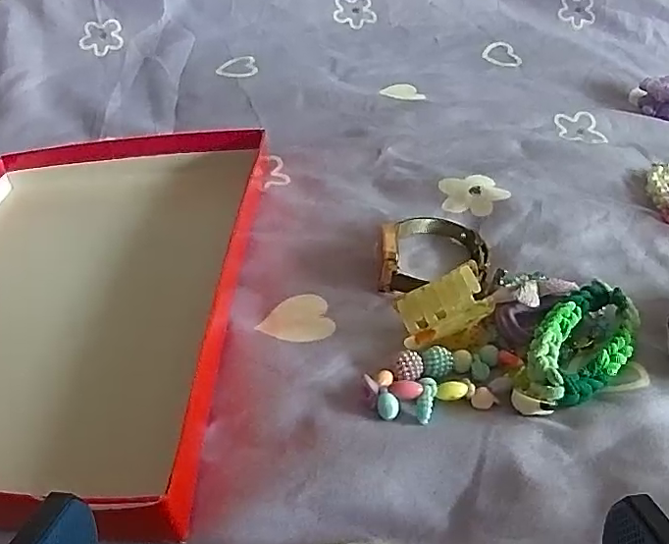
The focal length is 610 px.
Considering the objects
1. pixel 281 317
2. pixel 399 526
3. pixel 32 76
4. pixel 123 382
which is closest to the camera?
pixel 399 526

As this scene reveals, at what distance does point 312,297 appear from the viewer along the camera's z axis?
294 mm

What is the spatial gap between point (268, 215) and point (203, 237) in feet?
0.138

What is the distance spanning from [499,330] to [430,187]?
0.134 metres

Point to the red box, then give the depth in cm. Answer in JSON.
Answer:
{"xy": [223, 310], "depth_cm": 26.3}

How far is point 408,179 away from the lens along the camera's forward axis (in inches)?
14.91

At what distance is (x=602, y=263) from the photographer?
0.307m

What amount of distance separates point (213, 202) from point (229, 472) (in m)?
0.204

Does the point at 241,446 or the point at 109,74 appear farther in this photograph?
the point at 109,74

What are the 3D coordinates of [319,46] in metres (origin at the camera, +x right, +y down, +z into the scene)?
(-0.015, -0.207, 0.530)

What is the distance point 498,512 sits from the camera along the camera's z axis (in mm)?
185

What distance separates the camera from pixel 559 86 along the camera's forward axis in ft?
1.661

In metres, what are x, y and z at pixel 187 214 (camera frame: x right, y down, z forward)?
(-0.090, -0.036, 0.365)

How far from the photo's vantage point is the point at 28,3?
49.3 cm

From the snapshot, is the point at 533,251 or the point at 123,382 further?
the point at 533,251

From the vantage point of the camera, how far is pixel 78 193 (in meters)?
0.397

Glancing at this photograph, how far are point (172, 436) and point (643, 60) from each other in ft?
1.981

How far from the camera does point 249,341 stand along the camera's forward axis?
268 millimetres
